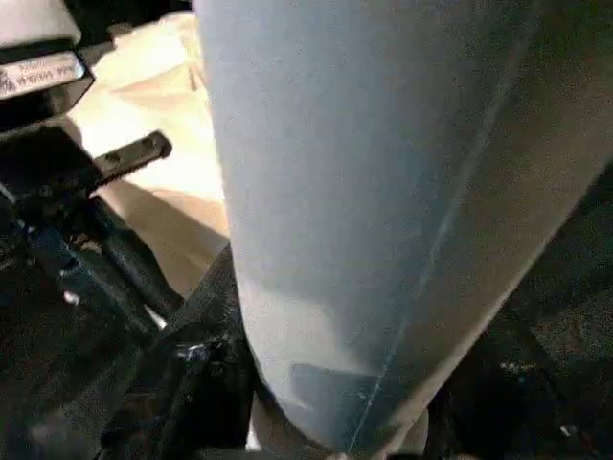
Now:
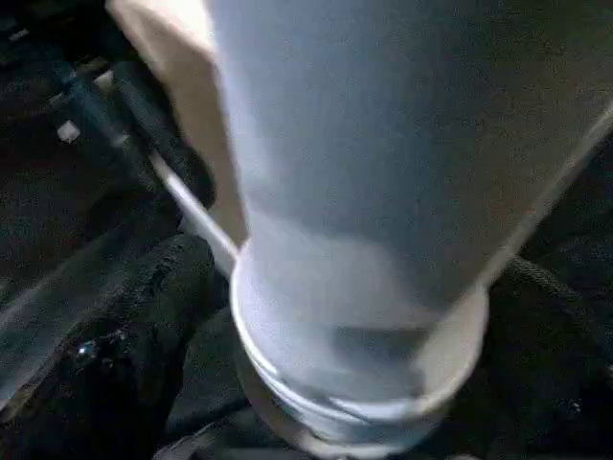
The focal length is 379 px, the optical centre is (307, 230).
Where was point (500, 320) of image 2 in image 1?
on the gripper
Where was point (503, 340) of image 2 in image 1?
on the gripper
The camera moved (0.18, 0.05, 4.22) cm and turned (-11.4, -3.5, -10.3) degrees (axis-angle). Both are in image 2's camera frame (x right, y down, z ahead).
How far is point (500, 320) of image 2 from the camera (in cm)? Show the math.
In image 1: it moves with the camera, so can't triangulate
Estimated depth: about 7.2 cm
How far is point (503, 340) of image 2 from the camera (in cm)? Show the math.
In image 1: it moves with the camera, so can't triangulate
Estimated depth: about 7.0 cm
